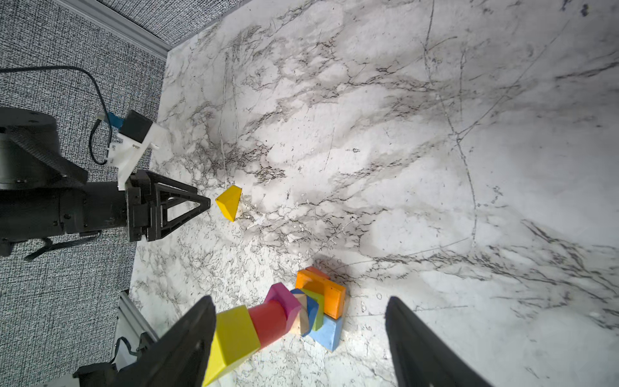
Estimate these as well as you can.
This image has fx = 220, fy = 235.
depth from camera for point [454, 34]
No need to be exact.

about 8 in

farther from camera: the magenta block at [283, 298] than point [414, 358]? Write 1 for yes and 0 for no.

1

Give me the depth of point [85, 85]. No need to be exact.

about 23 in

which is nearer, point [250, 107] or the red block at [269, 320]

the red block at [269, 320]

